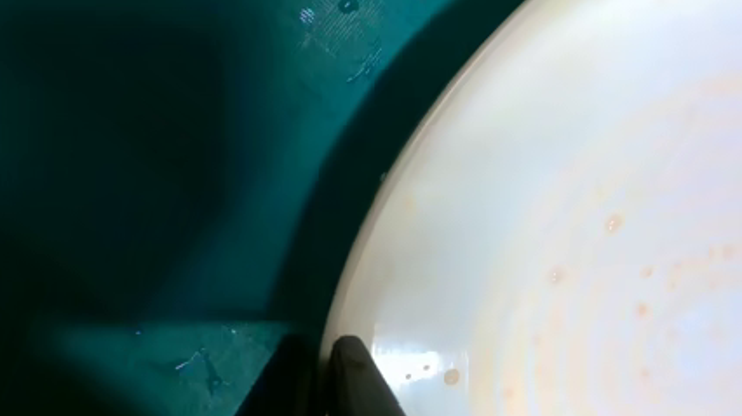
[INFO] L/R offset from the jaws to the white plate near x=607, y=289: 5.8 cm to the right
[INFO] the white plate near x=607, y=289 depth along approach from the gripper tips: 2.0 cm
